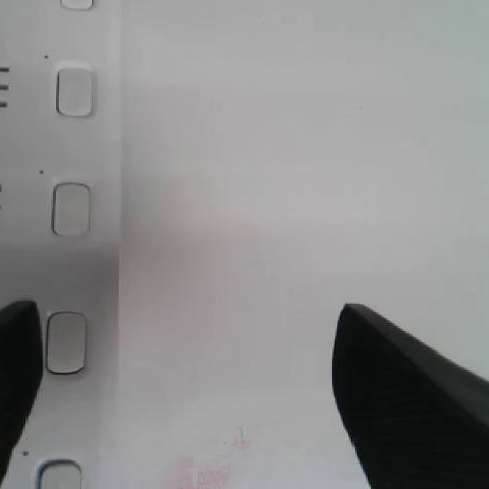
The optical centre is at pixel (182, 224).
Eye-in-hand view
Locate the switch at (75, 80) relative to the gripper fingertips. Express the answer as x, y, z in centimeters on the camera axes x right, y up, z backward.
-3.8, 8.3, -5.2

